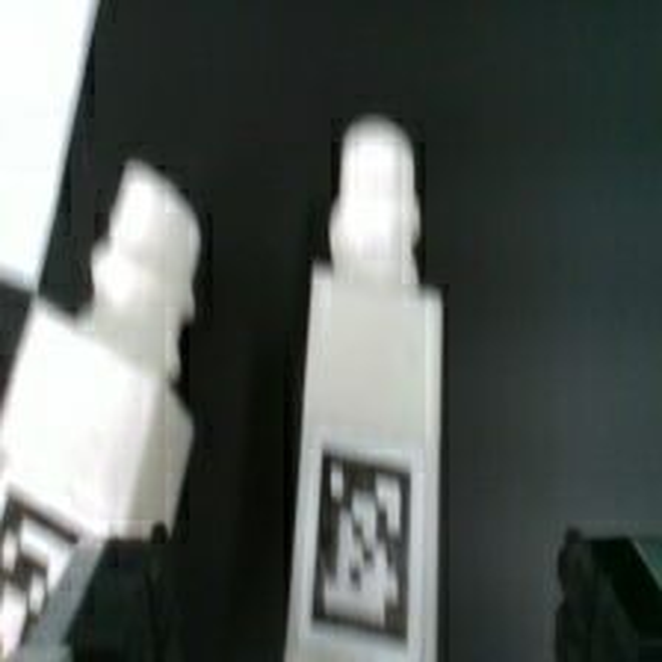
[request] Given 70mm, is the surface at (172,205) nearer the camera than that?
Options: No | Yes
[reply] No
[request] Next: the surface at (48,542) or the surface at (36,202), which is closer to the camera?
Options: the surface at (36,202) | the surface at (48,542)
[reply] the surface at (48,542)
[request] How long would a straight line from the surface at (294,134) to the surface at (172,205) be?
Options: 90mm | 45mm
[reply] 45mm
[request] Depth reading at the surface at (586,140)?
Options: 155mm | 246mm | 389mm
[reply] 155mm
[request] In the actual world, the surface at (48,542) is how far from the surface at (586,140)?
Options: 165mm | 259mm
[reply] 165mm
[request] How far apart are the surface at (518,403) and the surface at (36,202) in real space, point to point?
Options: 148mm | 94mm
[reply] 148mm
